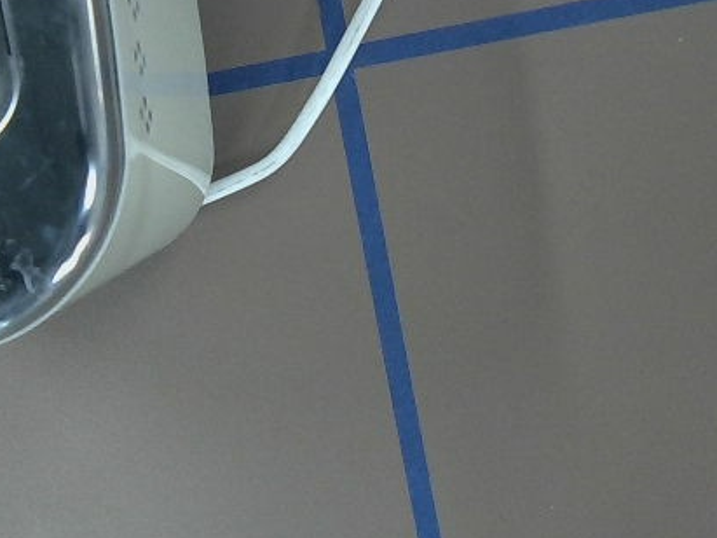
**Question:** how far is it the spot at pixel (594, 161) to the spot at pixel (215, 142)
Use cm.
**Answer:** 16.1 cm or so.

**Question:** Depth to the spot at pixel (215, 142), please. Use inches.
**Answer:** 13.3 in or so.

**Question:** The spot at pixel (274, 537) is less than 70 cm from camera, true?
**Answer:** Yes

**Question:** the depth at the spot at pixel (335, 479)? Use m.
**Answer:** Looks like 0.363 m.

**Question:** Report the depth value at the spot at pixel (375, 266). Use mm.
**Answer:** Approximately 350 mm.

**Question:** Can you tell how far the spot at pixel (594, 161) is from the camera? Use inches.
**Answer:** 13.7 in.

